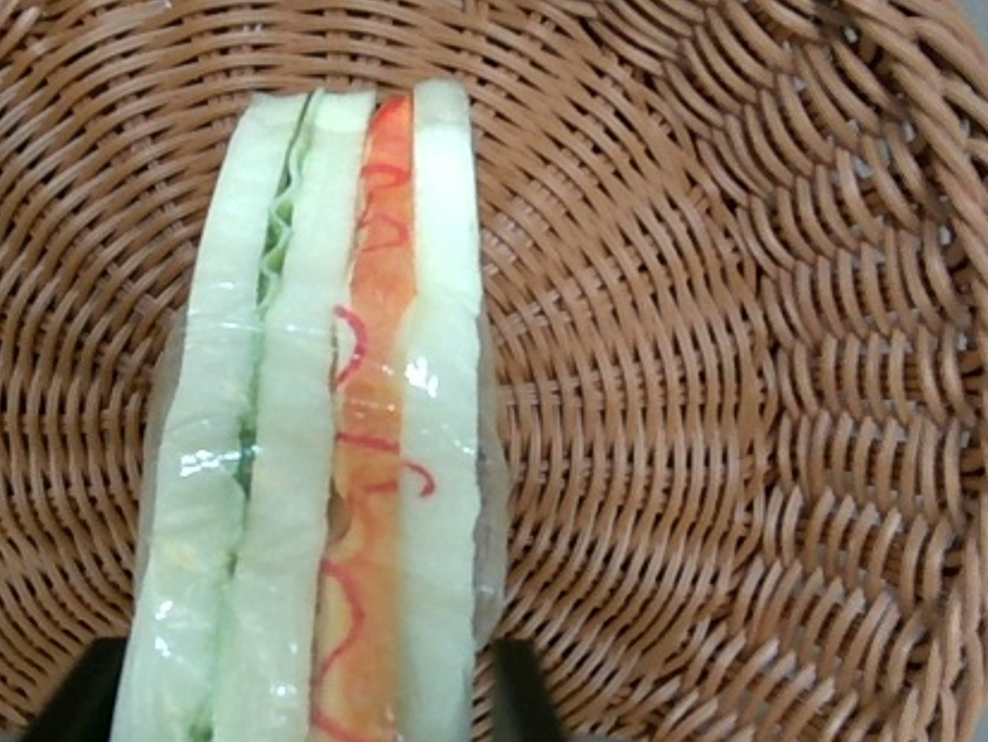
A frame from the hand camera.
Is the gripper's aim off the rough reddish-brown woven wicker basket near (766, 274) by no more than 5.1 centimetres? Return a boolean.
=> false
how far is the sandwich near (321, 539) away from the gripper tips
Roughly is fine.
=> 4 centimetres
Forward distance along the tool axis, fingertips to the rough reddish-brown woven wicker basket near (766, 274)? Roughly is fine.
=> 6 centimetres
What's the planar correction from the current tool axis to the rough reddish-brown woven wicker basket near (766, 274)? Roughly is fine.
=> 10 centimetres right, 7 centimetres up
